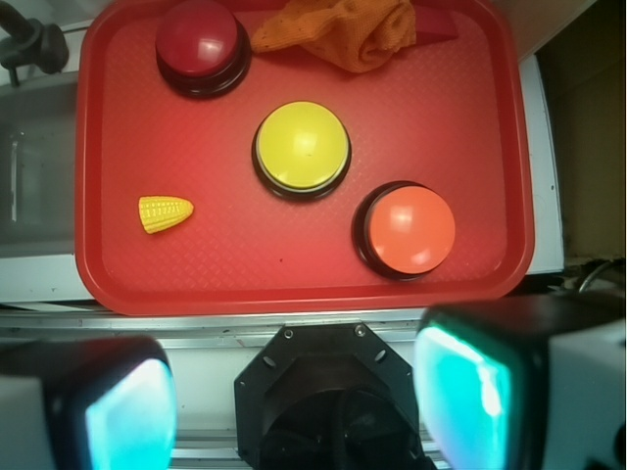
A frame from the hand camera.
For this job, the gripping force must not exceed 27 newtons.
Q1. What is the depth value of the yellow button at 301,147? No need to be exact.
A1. ~26cm

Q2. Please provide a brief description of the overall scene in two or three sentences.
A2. A red tray holds three round, dome-topped buttons with dark bases, one red, one yellow and one orange. A small yellow object resembling a corn cob lies near the left side, and a crumpled orange cloth rests at the top edge. A grey basin is partly visible to the left, and parts of the gripper appear along the bottom of the view.

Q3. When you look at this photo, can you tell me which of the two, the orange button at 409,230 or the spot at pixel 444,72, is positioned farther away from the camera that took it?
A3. the spot at pixel 444,72

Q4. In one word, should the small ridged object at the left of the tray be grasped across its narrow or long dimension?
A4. Narrow

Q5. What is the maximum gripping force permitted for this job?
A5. 27 newtons

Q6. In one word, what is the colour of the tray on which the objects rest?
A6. Red

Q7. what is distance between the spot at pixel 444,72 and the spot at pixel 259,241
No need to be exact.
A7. ~24cm

